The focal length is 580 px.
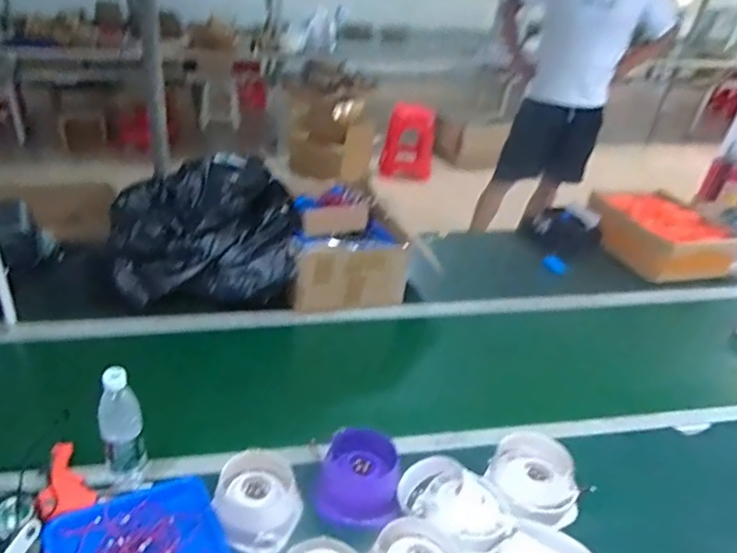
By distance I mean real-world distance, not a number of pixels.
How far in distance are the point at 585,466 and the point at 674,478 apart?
15.4 centimetres

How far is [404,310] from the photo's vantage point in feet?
4.735

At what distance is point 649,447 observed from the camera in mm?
1151

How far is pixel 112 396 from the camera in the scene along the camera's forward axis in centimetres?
81.6

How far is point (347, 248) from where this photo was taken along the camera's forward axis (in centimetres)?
132.6

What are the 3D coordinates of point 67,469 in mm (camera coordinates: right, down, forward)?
(-509, 324, 892)

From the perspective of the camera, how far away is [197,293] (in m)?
1.299

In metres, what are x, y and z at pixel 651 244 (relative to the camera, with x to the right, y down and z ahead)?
(0.769, -0.079, 1.729)

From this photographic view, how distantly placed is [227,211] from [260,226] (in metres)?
0.086

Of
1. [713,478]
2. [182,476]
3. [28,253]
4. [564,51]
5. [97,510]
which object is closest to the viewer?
[97,510]

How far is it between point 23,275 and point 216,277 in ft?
1.669

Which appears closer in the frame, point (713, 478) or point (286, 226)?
point (713, 478)

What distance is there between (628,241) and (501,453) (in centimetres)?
101.2

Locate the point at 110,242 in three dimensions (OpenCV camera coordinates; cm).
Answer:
(-60.2, -8.0, 128.7)

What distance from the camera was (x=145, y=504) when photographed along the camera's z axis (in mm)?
864

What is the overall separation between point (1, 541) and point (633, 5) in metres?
2.813

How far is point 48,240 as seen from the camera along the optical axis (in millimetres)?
1434

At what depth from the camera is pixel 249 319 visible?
1342 millimetres

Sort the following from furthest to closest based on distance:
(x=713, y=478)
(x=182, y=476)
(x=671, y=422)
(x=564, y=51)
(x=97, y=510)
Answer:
(x=564, y=51), (x=671, y=422), (x=713, y=478), (x=182, y=476), (x=97, y=510)

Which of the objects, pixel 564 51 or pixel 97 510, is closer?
pixel 97 510

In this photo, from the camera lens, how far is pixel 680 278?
1.693 meters

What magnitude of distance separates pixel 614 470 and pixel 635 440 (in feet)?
0.332

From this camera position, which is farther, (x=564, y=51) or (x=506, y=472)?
(x=564, y=51)
